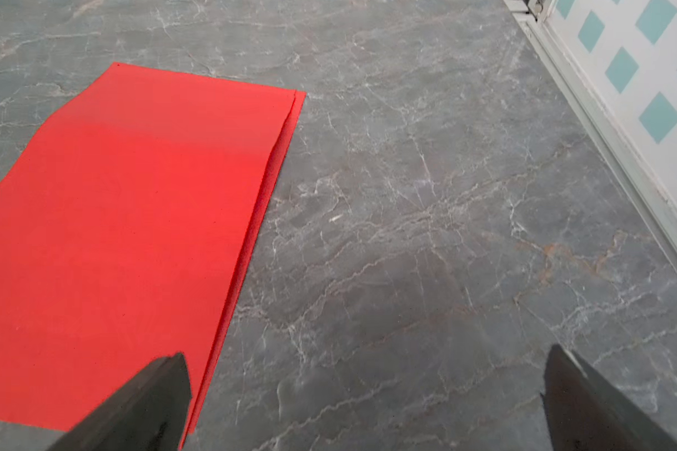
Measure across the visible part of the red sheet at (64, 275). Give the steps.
Real span ≈ 22.8 cm
Endpoints: (16, 422), (134, 66)
Span in the image = √((134 − 16)² + (422 − 66)²) = 375 px
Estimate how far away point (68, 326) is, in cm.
18.2
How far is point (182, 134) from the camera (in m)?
0.261
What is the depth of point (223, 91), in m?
0.291
